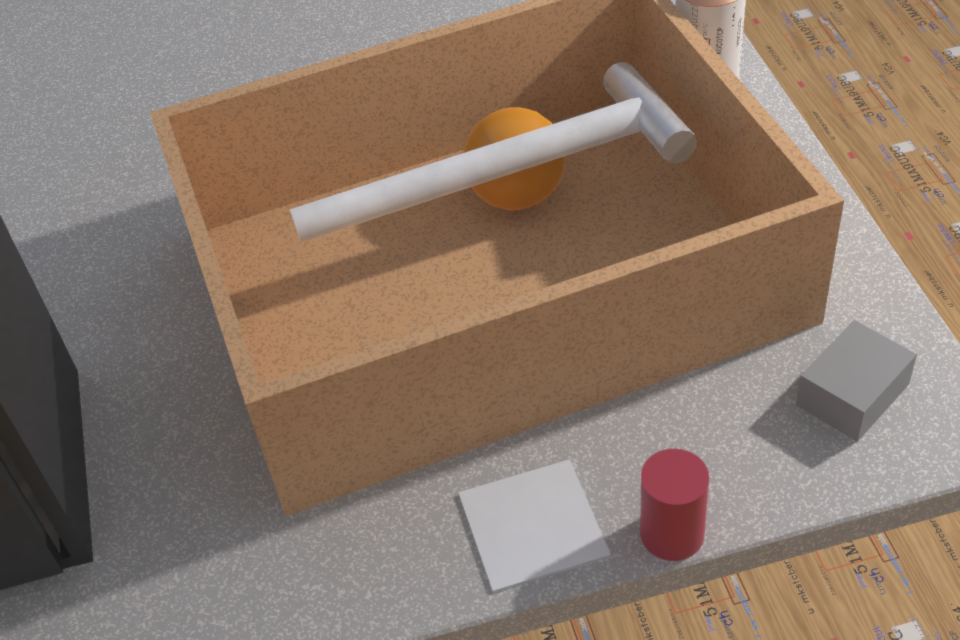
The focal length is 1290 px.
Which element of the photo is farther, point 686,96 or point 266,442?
point 686,96

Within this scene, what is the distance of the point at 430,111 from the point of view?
1032 mm

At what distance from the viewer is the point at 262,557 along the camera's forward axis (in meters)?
0.828

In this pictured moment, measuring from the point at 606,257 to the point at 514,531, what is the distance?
250 mm

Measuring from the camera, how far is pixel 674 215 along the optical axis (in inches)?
39.37

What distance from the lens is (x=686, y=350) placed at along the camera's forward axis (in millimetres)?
881

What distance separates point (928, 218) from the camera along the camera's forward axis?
200.6 centimetres

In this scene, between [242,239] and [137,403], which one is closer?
[137,403]

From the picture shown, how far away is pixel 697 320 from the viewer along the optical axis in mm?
862

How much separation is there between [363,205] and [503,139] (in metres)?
0.122

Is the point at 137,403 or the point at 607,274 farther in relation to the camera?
the point at 137,403

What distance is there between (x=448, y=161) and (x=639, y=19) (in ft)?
0.723

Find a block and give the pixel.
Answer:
(855, 380)

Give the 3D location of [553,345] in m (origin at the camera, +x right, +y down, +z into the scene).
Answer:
(0.047, 0.016, 0.825)

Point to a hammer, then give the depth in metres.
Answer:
(509, 157), 0.935 metres

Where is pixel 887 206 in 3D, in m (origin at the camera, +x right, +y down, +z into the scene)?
(0.643, -0.179, 2.031)

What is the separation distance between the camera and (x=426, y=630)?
783 millimetres

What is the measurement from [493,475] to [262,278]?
0.856 ft

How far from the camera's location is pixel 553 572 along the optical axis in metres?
0.800
